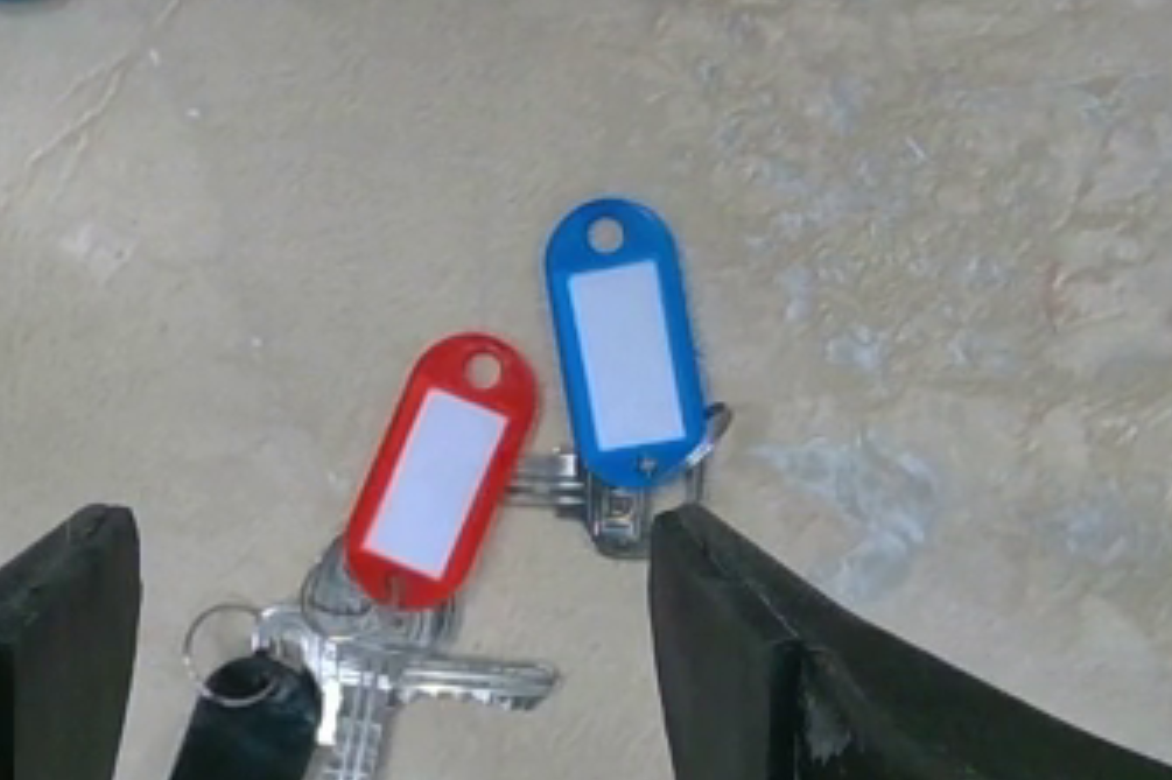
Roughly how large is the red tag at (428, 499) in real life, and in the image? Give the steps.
Actual span ~ 4.9 cm
Edges: (384, 604), (497, 340)
Span in the image = sqrt((497 - 384)**2 + (604 - 340)**2) = 287 px
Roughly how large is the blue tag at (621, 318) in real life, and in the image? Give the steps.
Actual span ~ 4.8 cm
Edges: (600, 200), (651, 486)
Span in the image = sqrt((651 - 600)**2 + (486 - 200)**2) = 291 px
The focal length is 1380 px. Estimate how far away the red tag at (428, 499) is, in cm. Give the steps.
Depth = focal length * actual span / span in the image = 1380 * 4.9 / 287 = 23.6 cm
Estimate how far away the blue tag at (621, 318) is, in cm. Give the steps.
Depth = focal length * actual span / span in the image = 1380 * 4.8 / 291 = 22.8 cm
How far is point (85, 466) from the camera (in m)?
0.24
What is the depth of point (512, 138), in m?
0.23
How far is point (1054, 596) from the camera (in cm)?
22.8
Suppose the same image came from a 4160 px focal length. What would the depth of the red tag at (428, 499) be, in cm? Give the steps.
Depth = focal length * actual span / span in the image = 4160 * 4.9 / 287 = 71.0 cm
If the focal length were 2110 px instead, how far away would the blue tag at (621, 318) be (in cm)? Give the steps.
Depth = focal length * actual span / span in the image = 2110 * 4.8 / 291 = 34.8 cm
